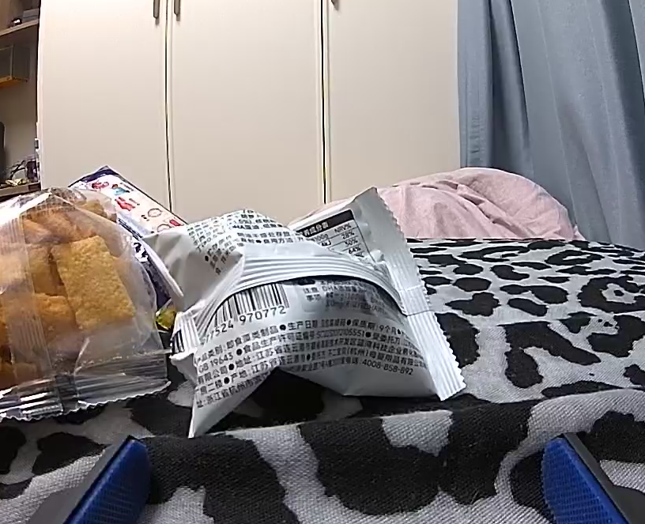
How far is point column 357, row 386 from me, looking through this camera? 0.147m
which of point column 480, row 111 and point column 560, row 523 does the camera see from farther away point column 480, row 111
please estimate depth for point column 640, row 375 0.153m
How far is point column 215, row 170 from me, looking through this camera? 1.340m
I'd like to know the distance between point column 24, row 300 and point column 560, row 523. 0.138m
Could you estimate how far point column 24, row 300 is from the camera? 0.105m
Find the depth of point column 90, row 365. 0.114m
